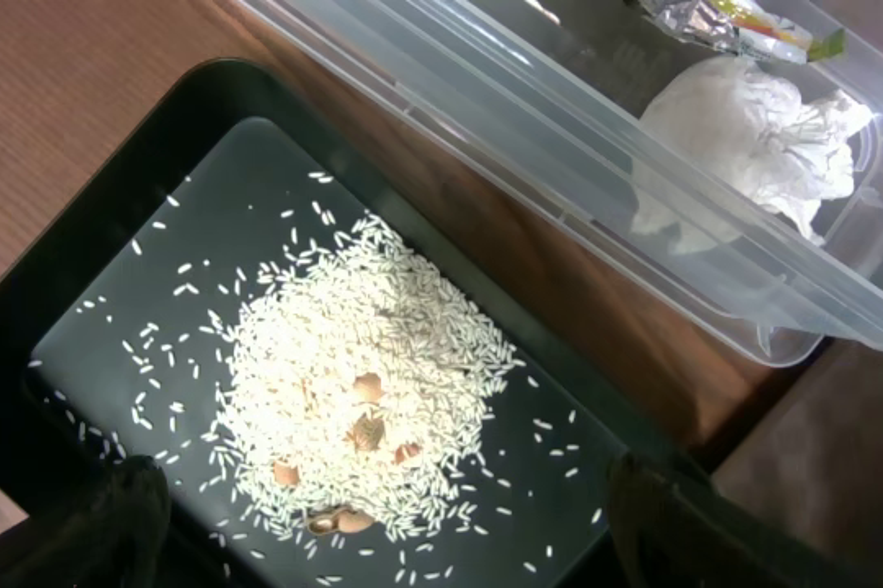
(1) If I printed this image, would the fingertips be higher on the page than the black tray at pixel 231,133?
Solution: No.
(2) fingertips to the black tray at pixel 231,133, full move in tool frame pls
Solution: Left by 67 mm, then up by 33 mm, then forward by 175 mm.
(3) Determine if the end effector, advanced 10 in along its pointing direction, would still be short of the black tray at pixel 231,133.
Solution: No.
